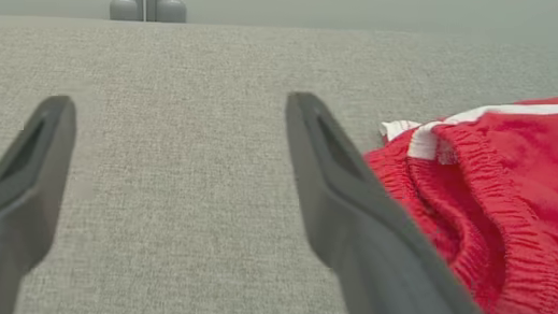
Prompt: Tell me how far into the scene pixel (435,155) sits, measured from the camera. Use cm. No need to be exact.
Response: 29 cm.

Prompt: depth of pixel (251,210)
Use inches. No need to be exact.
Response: Roughly 11 in.

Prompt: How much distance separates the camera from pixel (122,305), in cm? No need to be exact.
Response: I'd estimate 23 cm.

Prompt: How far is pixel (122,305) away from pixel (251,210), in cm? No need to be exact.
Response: It's about 8 cm.

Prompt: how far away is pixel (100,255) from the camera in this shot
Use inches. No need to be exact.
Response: The camera is 10 in from pixel (100,255).

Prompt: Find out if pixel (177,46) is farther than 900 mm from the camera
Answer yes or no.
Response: No

